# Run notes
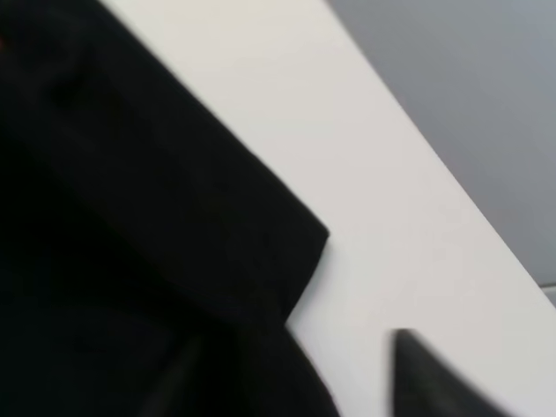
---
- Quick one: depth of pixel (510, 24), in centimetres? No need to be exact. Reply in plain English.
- Around 27 cm.
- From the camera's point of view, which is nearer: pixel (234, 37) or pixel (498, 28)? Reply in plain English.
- Pixel (234, 37) is closer to the camera.
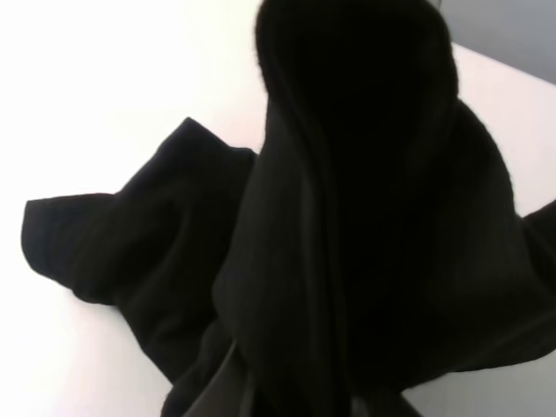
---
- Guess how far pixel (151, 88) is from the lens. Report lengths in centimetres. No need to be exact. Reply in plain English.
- I'd say 41 cm.
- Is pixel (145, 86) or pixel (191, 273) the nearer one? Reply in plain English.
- Pixel (191, 273), it seems.
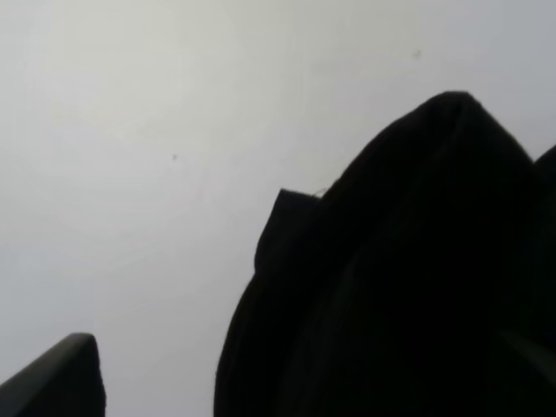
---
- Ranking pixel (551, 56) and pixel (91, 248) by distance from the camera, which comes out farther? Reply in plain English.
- It's pixel (91, 248).
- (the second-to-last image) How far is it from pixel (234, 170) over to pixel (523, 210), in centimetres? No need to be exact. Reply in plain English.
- About 19 cm.
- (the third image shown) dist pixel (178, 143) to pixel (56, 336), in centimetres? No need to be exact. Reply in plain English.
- Best guess: 11 cm.
